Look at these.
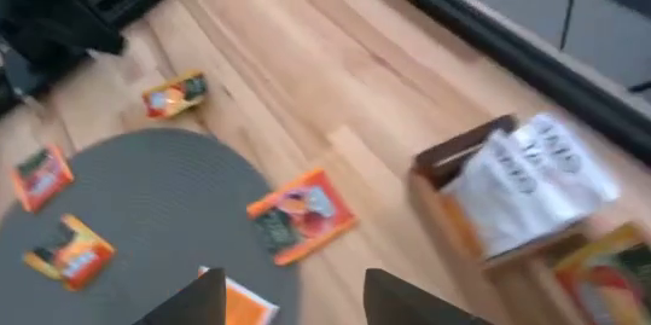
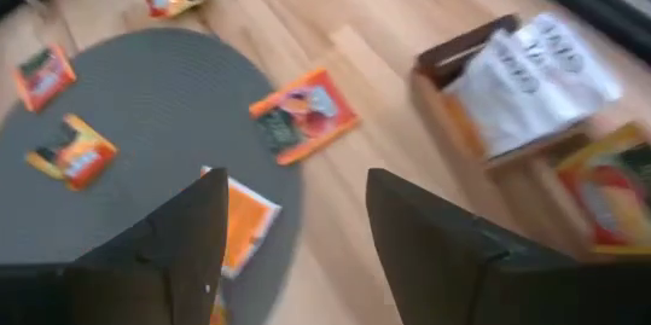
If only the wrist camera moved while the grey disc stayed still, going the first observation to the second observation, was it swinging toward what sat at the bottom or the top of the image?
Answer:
the bottom
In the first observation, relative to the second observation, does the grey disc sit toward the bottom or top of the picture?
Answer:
bottom
